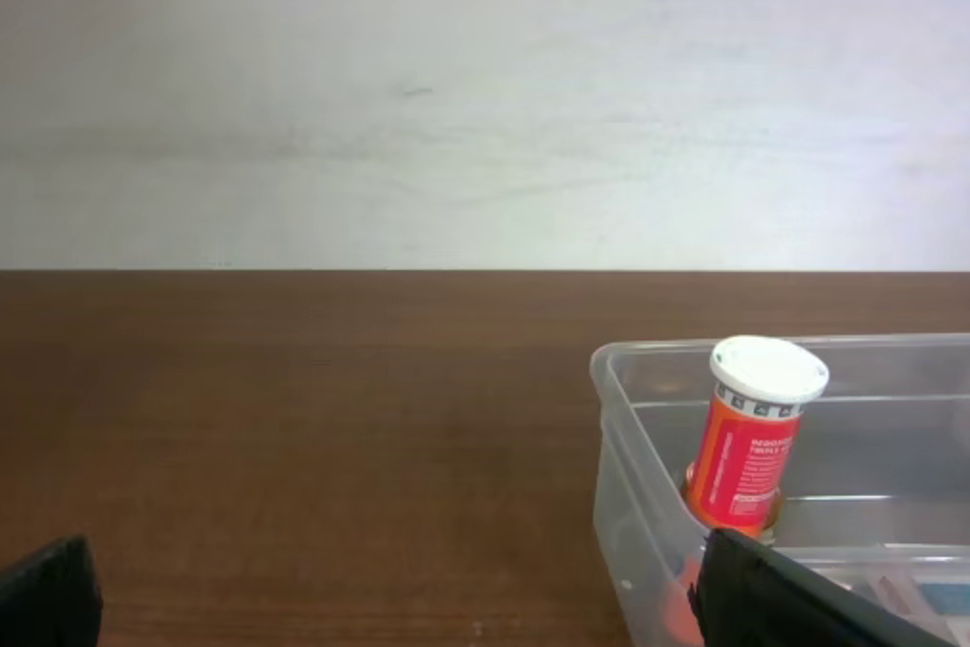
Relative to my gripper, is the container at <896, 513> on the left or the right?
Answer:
right
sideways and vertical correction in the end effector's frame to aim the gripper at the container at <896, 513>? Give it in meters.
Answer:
0.263 right / 0.153 down
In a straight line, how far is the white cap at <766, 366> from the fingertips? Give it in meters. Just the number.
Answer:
0.163
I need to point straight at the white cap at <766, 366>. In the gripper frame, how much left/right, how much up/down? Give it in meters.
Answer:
0.119 right / 0.023 down
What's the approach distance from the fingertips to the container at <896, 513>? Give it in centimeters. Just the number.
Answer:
18.6
